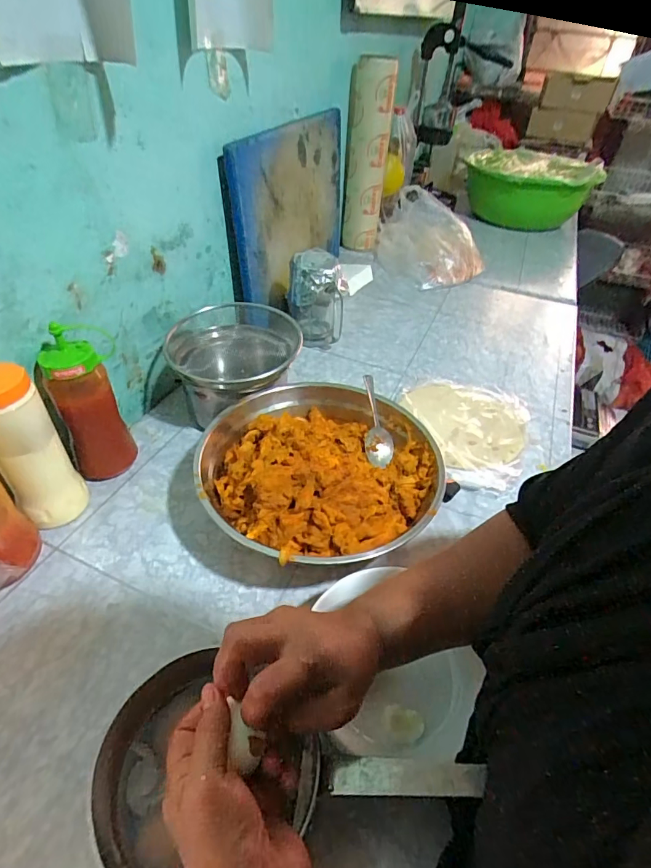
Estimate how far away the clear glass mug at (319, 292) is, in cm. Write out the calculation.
Opposite edges: (318, 248), (313, 347)
Real span parallel to the image plane: about 18.8 cm
Apparent span = sqrt((318 - 313)^2 + (347 - 248)^2) = 99 px
Focal length: about 450 px
Distance from the camera = focal length * real span / apparent span = 450 * 18.8 / 99 = 85.5 cm
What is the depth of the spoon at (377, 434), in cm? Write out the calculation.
Opposite edges: (372, 377), (373, 466)
Real span parallel to the image plane: about 12.0 cm
Apparent span = sqrt((373 - 372)^2 + (466 - 377)^2) = 89 px
Distance from the camera = focal length * real span / apparent span = 450 * 12.0 / 89 = 60.7 cm
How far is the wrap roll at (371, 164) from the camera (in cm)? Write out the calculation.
Opposite edges: (377, 55), (353, 250)
Real span parallel to the image plane: about 48.1 cm
Apparent span = sqrt((377 - 353)^2 + (250 - 55)^2) = 196 px
Distance from the camera = focal length * real span / apparent span = 450 * 48.1 / 196 = 110.4 cm
